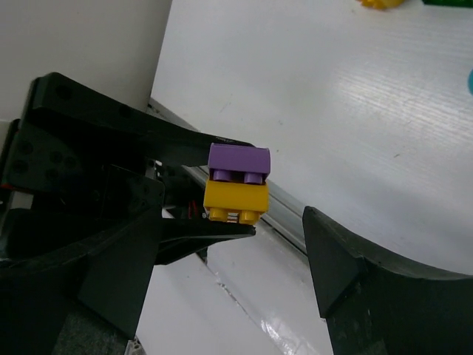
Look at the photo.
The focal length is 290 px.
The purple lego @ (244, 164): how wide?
0.7 in
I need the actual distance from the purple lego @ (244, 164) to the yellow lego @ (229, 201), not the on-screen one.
0.8 in
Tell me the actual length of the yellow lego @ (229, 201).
1.3 in
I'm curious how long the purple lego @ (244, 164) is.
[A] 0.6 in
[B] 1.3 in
B
